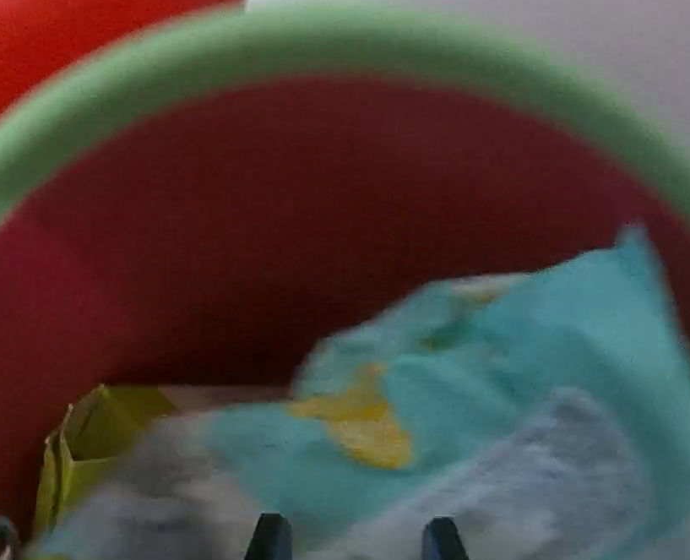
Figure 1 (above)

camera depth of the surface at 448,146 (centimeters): 10.8
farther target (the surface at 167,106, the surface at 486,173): surface at 486,173
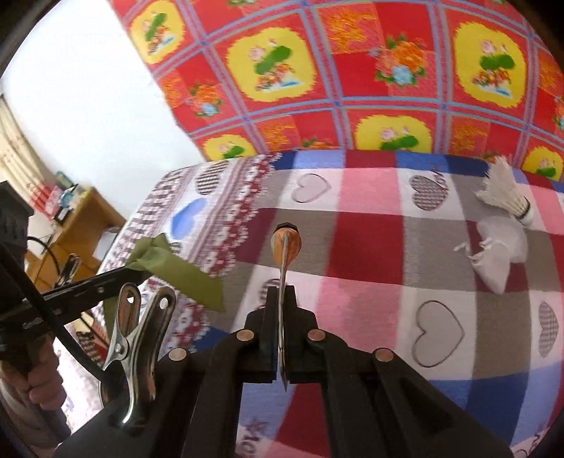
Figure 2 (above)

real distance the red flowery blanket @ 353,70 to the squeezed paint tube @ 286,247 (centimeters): 23.0
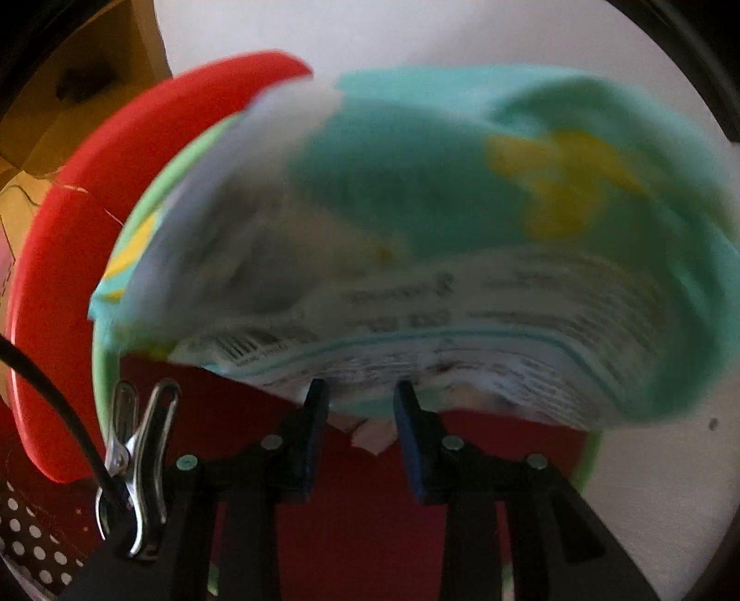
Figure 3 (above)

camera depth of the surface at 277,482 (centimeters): 6.5
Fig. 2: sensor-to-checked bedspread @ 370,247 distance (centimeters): 20.0
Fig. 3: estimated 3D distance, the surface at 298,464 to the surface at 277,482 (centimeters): 0.9
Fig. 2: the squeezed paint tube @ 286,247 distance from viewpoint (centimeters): 13.9
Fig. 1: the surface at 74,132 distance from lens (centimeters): 8.3
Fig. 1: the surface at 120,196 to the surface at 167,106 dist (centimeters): 2.3
